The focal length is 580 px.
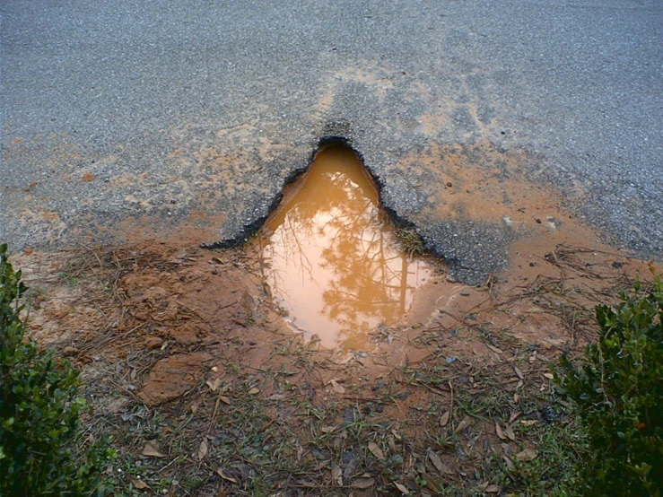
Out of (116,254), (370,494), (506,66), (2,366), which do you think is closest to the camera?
(2,366)

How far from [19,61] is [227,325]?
159 inches

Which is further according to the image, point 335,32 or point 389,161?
point 335,32

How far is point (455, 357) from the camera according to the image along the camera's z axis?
11.2 feet

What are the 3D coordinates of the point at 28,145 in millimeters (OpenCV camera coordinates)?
(-2520, -854, 4785)

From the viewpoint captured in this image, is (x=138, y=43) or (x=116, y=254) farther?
(x=138, y=43)

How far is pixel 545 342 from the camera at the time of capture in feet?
11.5

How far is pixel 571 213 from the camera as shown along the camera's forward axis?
4.32 metres

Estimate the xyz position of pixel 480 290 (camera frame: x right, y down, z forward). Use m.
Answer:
(0.99, 0.28, 3.82)

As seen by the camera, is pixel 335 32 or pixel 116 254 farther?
pixel 335 32

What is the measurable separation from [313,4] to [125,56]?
226cm

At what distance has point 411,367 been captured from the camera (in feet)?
11.1

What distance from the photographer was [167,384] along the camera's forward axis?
325 centimetres

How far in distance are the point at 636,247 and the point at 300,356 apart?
8.26 feet

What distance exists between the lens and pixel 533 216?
428 cm

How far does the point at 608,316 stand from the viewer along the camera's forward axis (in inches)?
86.1

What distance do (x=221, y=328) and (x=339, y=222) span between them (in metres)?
1.39

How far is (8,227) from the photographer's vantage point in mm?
4098

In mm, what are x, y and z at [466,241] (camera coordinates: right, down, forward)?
(963, -48, 4094)

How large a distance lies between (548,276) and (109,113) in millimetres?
3893

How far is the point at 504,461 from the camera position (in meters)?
2.93

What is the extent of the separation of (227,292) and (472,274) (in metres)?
1.65

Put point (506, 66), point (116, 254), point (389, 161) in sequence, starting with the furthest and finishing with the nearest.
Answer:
point (506, 66) > point (389, 161) > point (116, 254)
